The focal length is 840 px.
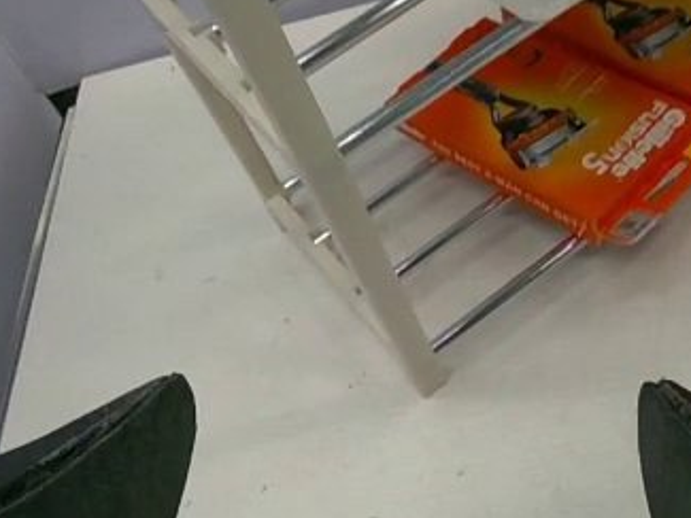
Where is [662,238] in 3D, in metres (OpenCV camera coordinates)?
(0.190, -0.012, 0.483)

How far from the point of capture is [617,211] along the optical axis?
0.444 m

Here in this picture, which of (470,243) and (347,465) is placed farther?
(470,243)

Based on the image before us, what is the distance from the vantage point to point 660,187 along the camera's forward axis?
44.6 cm

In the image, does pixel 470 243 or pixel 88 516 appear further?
pixel 470 243

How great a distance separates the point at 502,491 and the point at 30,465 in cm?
35.8

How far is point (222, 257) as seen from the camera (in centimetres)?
58.8

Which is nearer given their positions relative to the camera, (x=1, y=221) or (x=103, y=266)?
(x=103, y=266)

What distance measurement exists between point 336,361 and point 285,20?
0.348 m

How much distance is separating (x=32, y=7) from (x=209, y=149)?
20.1 cm

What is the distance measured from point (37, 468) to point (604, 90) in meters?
0.455

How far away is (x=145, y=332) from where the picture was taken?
1.871 ft

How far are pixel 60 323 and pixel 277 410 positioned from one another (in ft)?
0.622

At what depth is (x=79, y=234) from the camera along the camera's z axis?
0.650 m

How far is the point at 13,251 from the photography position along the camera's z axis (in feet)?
2.260

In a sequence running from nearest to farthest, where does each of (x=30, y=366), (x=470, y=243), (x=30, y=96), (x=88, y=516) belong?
(x=88, y=516) → (x=470, y=243) → (x=30, y=366) → (x=30, y=96)

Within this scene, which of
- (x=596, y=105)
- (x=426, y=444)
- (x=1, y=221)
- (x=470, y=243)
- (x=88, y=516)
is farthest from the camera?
(x=1, y=221)

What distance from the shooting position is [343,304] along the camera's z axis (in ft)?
1.740

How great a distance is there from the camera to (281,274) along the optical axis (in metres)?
0.562

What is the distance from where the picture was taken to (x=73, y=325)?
59.4 centimetres

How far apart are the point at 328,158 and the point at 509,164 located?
0.187 metres

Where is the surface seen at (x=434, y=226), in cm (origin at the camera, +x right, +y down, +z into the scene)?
(5.9, -2.1, 54.4)

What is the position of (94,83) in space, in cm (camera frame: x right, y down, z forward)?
(-21.4, -15.1, 76.0)
